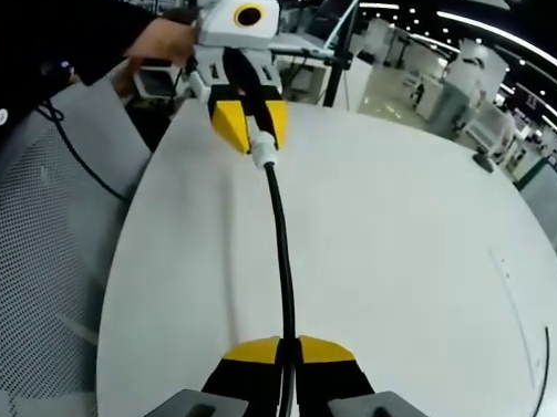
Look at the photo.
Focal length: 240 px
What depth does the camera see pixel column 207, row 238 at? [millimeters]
241mm
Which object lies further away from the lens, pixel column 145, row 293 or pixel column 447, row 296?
Pixel column 447, row 296
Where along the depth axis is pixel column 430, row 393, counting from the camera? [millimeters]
143mm
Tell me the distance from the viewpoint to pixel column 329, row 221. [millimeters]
285mm
